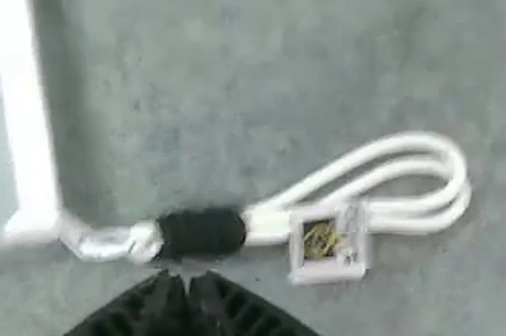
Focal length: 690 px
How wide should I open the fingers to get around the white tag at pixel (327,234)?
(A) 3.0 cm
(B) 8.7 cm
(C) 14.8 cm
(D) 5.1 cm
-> (A) 3.0 cm
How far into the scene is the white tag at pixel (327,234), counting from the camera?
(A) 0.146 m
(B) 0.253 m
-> (B) 0.253 m
